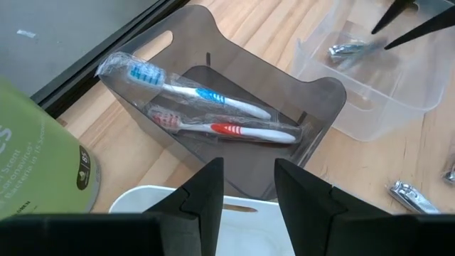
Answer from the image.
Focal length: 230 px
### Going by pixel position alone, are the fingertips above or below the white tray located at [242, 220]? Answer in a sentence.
The fingertips appear above the white tray located at [242, 220] in the picture.

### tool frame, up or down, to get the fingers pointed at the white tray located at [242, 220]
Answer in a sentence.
To aim directly at the white tray located at [242, 220], the end effector must shift, in its own frame, down.

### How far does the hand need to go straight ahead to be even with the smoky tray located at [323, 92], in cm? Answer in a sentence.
Looking down the gripper's axis, the fingertips are behind the smoky tray located at [323, 92] by 12.4cm.

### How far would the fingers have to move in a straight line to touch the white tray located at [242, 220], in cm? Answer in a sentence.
The distance from the fingertips to the white tray located at [242, 220] is 10.8cm.

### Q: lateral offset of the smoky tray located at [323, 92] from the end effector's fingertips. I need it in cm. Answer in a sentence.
Measured left/right from the fingertips, the smoky tray located at [323, 92] sits 8.0cm right.

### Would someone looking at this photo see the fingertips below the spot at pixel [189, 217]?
No.

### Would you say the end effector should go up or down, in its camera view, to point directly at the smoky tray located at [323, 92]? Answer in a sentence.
In image space, the end effector points at the smoky tray located at [323, 92] after moving up.

